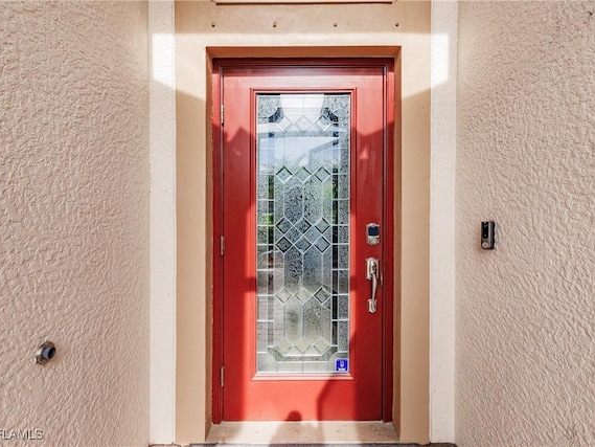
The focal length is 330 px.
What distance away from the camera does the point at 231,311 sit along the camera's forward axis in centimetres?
174

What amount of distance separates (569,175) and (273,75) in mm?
1363

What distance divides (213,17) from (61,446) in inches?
71.7

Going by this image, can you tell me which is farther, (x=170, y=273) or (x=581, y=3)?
(x=170, y=273)

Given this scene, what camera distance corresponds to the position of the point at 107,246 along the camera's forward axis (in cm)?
127

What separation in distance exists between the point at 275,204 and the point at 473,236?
951 mm

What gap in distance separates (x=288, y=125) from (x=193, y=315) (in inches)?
42.4

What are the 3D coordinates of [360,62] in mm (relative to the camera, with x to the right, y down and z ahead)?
(327, -836, 1683)

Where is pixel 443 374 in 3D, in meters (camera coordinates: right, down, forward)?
(0.72, 0.74, 1.59)

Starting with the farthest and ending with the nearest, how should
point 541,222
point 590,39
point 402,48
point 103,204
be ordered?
point 402,48 → point 103,204 → point 541,222 → point 590,39

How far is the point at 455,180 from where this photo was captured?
158 centimetres

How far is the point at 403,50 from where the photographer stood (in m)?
1.58

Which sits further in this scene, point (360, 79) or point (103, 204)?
point (360, 79)

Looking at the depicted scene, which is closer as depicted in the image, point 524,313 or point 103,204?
point 524,313

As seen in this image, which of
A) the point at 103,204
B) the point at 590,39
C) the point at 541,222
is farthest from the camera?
the point at 103,204

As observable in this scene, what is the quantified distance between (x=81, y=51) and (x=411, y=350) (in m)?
1.85

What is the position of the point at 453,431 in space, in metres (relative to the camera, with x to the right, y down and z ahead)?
(0.77, 1.02, 1.58)

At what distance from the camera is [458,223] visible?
1552mm

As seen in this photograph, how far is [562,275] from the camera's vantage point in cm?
90

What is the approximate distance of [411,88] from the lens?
1.58 metres

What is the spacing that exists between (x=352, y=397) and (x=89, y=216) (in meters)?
1.51

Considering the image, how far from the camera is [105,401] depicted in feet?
4.14

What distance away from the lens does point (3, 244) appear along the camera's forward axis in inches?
33.5
